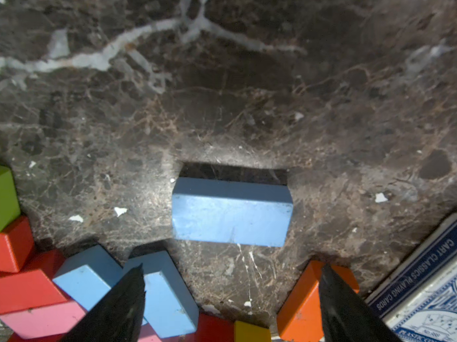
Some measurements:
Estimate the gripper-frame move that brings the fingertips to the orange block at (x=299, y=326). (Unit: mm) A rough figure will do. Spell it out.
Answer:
Right by forty-seven millimetres, down by seventy-eight millimetres and forward by twenty-two millimetres
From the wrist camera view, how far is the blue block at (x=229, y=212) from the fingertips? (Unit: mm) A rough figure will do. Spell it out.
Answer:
Twenty-seven millimetres
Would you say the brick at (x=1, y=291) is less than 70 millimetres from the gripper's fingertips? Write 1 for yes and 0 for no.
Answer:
0
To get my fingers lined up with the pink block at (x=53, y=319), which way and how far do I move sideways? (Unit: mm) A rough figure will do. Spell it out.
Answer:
Left by one hundred twenty millimetres
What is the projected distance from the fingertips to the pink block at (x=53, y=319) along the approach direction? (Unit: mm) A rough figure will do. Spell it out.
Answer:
Twenty-three millimetres
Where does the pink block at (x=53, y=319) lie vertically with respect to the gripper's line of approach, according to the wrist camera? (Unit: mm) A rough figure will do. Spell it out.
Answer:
Down by seventy-five millimetres
